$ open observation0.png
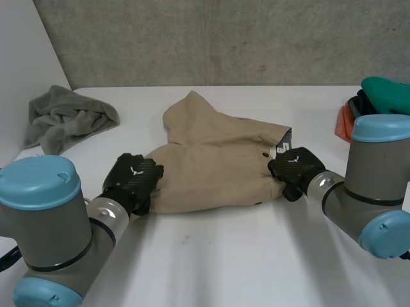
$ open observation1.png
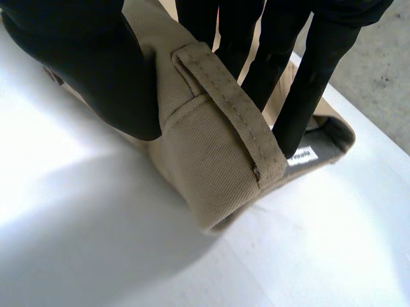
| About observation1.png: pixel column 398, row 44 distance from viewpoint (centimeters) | 49 |
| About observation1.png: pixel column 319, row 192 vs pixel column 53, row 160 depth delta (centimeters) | 11 |
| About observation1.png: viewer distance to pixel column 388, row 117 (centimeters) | 53 |
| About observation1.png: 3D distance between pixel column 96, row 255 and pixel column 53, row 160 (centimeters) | 6 |
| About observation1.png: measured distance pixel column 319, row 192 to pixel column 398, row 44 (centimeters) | 44 |
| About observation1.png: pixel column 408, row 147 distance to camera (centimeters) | 52 |
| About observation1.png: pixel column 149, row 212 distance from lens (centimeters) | 15 |
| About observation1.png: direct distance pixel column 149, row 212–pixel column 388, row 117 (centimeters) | 59 |
